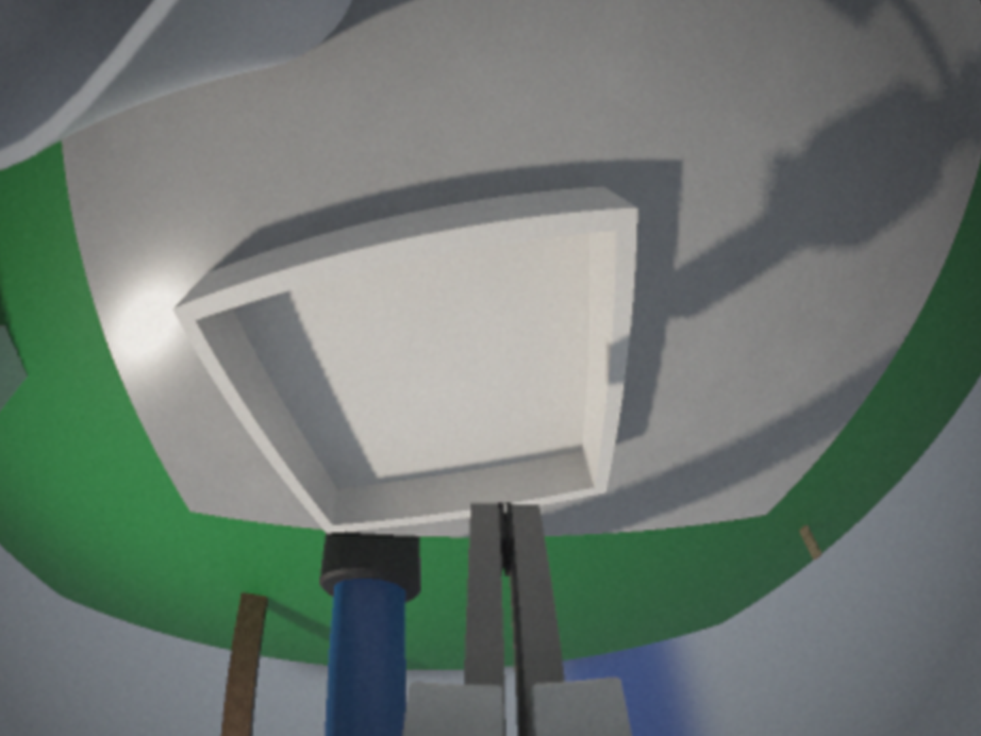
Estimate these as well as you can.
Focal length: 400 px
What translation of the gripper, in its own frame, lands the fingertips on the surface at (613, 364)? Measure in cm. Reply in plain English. Travel 4.5 cm right, 4.0 cm up and 4.5 cm forward.
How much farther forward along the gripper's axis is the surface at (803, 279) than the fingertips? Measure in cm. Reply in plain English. Looks like 7.8 cm.
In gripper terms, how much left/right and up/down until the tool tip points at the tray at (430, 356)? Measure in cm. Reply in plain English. 3.0 cm left and 3.4 cm up, roughly.
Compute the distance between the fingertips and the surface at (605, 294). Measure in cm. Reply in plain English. roughly 9.1 cm
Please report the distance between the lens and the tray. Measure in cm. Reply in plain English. It's about 17.9 cm away.
